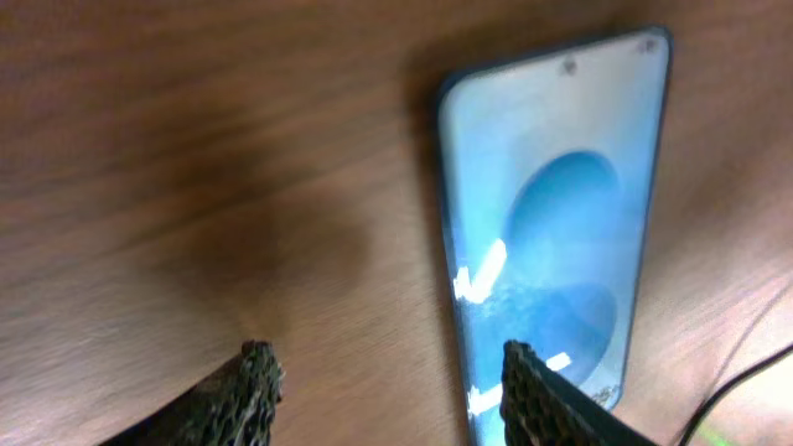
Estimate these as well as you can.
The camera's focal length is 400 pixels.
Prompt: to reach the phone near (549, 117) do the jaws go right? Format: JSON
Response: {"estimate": true}

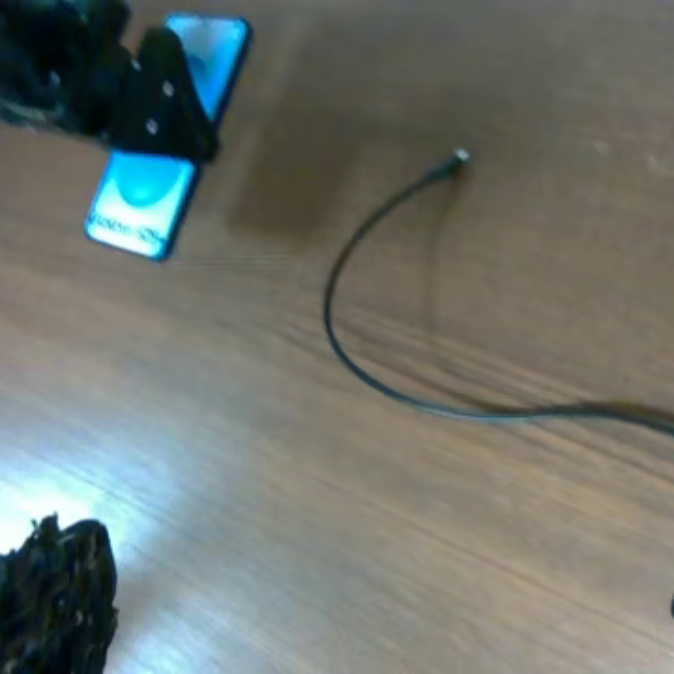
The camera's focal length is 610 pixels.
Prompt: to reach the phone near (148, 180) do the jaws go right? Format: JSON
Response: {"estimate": false}

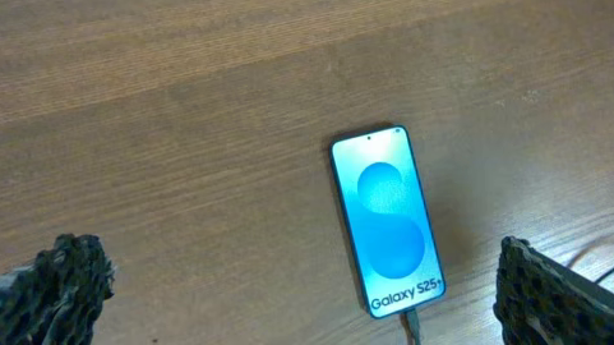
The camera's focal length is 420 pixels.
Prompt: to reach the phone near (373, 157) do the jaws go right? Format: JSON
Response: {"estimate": true}

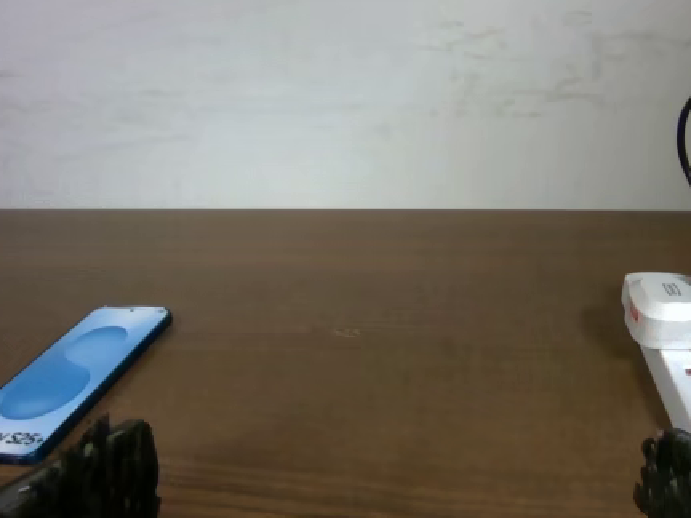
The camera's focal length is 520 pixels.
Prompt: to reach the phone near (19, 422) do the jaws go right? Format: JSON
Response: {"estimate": false}

